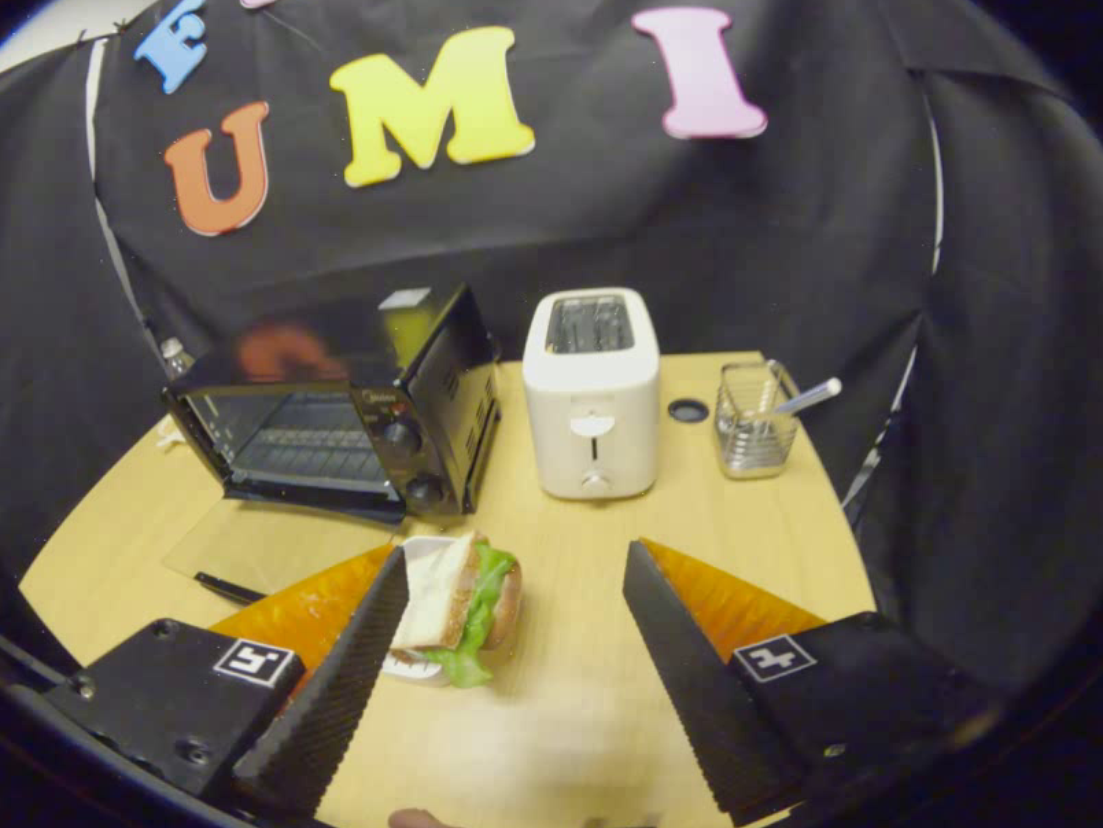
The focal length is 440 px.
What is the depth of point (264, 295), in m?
0.851
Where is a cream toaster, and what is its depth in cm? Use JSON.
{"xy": [600, 374], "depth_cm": 38.1}
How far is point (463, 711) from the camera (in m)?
0.245
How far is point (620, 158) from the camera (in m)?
0.599
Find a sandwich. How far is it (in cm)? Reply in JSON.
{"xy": [467, 580], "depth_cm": 24.8}
